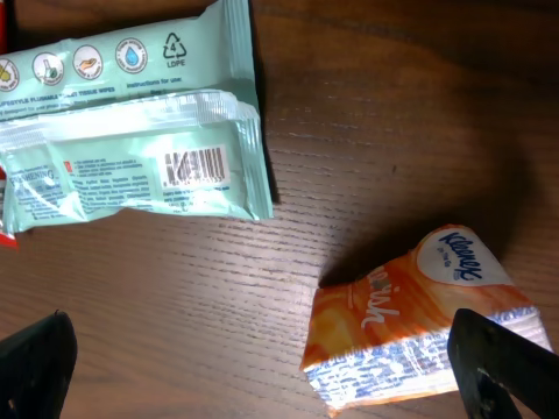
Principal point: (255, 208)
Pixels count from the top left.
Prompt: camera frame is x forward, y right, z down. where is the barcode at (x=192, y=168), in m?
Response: 0.153, -0.025, -0.016

